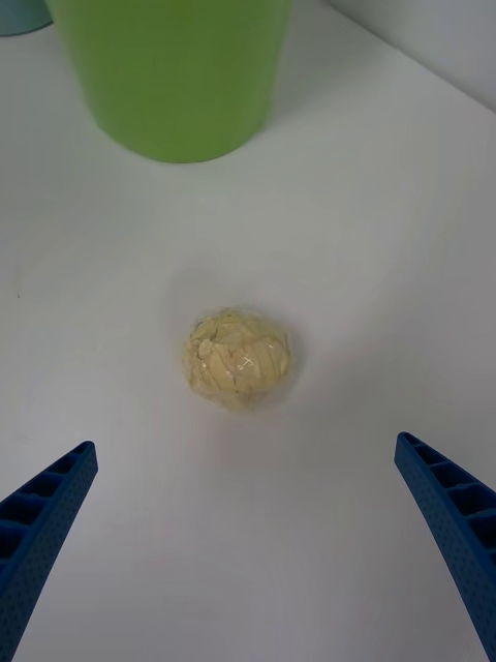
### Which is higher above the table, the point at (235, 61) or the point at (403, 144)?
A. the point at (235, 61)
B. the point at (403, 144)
A.

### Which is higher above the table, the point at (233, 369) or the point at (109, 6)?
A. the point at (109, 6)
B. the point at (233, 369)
A.

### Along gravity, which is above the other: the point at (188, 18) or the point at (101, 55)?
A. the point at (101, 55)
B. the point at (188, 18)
B.

